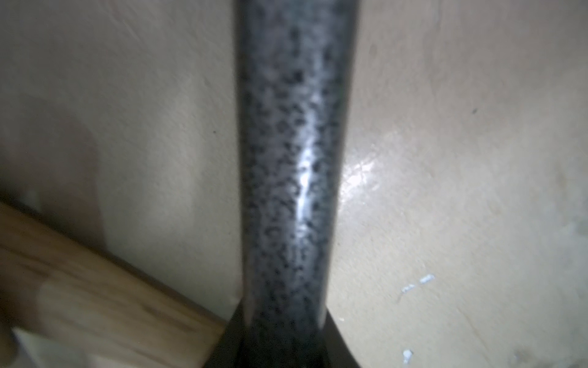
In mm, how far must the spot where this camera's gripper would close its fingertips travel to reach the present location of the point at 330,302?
24

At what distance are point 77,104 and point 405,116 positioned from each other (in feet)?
0.369

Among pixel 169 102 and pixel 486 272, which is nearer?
pixel 169 102

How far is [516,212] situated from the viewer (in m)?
0.088

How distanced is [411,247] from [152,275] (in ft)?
0.380

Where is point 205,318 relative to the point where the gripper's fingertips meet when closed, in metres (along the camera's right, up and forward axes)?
(-0.036, -0.009, -0.002)

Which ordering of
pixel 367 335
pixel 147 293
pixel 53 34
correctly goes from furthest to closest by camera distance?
1. pixel 367 335
2. pixel 147 293
3. pixel 53 34

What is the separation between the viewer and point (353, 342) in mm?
110

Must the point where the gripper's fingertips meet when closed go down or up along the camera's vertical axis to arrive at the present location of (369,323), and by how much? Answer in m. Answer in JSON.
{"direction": "down", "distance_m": 0.019}

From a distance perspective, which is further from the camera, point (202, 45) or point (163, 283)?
point (163, 283)

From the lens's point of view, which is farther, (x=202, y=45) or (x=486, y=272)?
(x=486, y=272)

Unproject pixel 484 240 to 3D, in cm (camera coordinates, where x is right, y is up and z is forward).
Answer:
(9.0, -2.6, 9.2)

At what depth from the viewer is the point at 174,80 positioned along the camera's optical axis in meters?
0.067

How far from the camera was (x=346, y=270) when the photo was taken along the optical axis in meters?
0.094

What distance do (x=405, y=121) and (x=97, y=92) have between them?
0.106 m

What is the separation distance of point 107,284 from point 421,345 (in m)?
0.154

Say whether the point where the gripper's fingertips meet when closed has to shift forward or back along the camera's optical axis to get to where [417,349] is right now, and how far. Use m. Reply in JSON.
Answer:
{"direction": "forward", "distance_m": 0.019}

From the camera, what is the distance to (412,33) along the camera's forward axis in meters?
0.065

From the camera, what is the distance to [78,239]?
0.085 metres

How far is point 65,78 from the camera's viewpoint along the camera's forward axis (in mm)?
66

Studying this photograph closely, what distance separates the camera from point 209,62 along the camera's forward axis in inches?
2.58

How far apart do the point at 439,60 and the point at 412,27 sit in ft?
0.046

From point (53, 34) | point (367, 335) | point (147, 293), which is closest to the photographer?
point (53, 34)

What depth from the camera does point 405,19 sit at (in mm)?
63

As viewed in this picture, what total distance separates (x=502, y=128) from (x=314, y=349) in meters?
0.098

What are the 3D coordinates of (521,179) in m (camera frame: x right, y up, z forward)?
(0.096, 0.000, 0.083)

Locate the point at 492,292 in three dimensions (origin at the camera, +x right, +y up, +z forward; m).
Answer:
(0.104, -0.053, 0.103)
